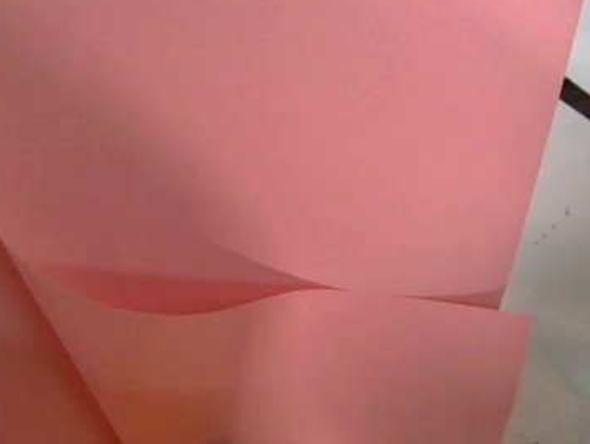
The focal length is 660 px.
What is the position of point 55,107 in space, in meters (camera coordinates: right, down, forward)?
(-0.026, -0.012, 0.069)

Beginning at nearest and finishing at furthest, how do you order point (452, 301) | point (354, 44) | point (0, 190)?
point (0, 190)
point (354, 44)
point (452, 301)

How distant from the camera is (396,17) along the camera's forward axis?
9.6 centimetres

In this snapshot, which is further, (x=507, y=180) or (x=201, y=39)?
(x=507, y=180)

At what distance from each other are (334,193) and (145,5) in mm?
38

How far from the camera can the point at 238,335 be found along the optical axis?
9.0cm

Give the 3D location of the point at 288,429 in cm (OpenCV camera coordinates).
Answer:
(-0.1, 3.1, 9.8)

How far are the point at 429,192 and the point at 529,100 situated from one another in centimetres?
2.7

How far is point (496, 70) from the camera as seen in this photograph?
0.11 m

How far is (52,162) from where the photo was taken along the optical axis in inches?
2.76

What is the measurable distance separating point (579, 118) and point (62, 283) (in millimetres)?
99

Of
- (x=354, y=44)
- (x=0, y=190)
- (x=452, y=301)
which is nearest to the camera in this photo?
(x=0, y=190)

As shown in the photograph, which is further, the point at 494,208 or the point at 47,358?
the point at 494,208

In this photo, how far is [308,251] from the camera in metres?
0.10

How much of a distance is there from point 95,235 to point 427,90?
56mm

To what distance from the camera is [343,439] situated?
106 mm

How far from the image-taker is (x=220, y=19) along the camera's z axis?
0.08 meters

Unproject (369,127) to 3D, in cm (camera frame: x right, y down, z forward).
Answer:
(1.0, -1.4, 9.7)

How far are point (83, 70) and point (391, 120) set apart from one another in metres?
0.05

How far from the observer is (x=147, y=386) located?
8.2cm

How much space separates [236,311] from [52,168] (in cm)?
3.2

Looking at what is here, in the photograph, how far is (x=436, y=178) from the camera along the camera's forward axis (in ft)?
0.35
